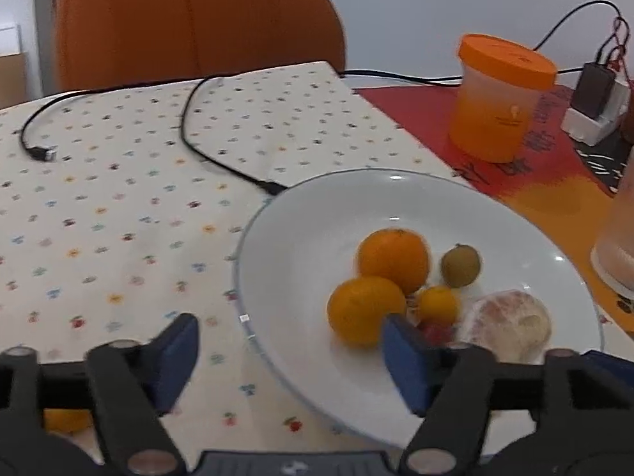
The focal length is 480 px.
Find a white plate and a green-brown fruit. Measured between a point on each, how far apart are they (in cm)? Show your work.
White plate: at (298, 219), depth ~ 28.3 cm
Green-brown fruit: at (461, 265), depth ~ 27.3 cm
Offset across the image ~ 10.2 cm
Depth offset = 28.3 - 27.3 = 1.0 cm
Distance = sqrt(offset across the image**2 + depth offset**2) = sqrt(10.2**2 + 1.0**2) = 10.2 cm
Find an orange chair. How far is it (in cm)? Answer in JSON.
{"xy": [196, 7], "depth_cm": 63.4}
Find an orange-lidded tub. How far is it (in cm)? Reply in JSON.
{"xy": [500, 97], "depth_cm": 40.4}
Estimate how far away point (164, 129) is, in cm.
41.0
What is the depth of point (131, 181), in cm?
34.2
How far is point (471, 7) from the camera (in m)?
0.938
